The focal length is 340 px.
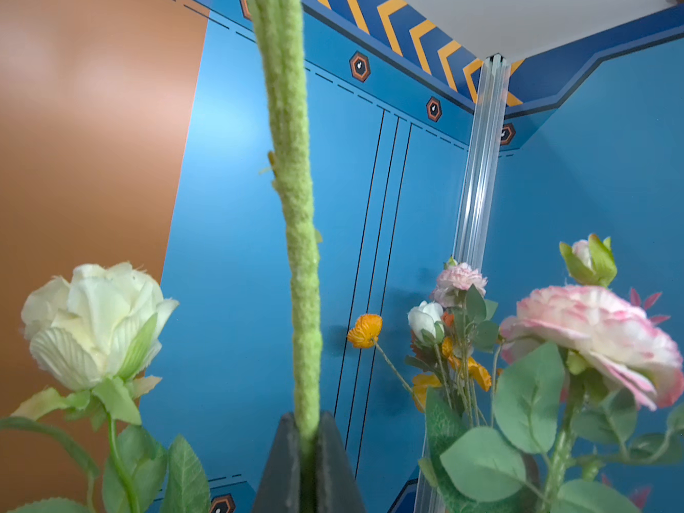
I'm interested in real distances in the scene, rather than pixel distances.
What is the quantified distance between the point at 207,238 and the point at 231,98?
184 mm

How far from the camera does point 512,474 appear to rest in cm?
17.3

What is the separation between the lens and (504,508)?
0.614 feet

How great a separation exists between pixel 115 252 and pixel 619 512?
46.3 cm

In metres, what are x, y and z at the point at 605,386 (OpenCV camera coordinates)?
(0.124, 0.057, 0.182)

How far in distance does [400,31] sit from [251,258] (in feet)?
1.52

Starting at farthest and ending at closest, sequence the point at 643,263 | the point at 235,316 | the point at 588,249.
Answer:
the point at 643,263 > the point at 235,316 > the point at 588,249

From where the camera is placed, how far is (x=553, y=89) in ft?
2.25

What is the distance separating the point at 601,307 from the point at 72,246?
0.47 m

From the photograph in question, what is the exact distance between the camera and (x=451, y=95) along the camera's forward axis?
2.356 feet

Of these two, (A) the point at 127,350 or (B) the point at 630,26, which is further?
(B) the point at 630,26

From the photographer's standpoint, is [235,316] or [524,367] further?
[235,316]

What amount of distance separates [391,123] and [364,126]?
6.5cm

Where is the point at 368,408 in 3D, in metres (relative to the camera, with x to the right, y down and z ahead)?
(0.045, 0.265, 0.672)

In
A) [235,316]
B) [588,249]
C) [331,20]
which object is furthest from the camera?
[331,20]

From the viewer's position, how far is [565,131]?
664 mm

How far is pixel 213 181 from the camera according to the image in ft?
1.47

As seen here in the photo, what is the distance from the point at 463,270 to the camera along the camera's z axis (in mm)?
540

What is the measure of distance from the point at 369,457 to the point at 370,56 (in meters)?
0.69

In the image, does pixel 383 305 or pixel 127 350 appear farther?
pixel 383 305

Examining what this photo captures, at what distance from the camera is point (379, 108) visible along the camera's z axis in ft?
2.00

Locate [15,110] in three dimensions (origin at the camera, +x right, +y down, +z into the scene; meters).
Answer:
(-0.340, -0.142, 0.315)

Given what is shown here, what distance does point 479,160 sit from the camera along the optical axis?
75.6cm
